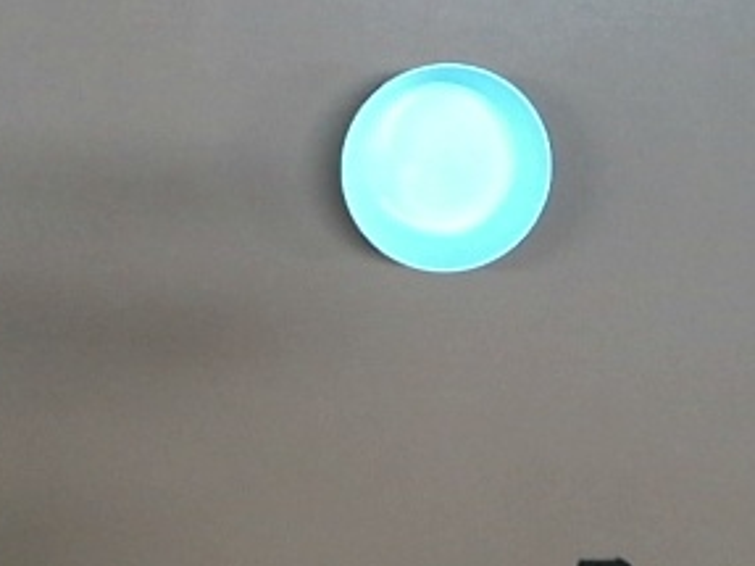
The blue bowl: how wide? 12.0 centimeters
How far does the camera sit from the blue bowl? 60.9 centimeters
